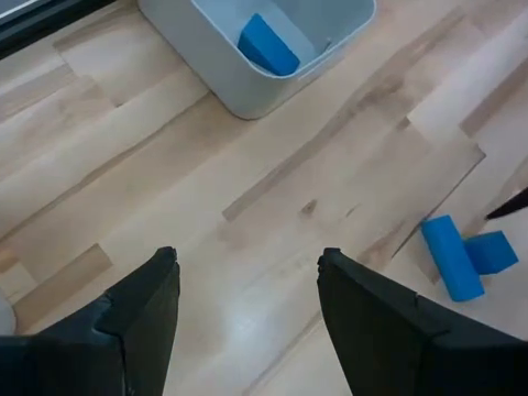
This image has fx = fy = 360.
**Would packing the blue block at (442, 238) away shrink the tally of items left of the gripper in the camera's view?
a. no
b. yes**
a.

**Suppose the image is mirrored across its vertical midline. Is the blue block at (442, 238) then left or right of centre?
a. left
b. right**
a.

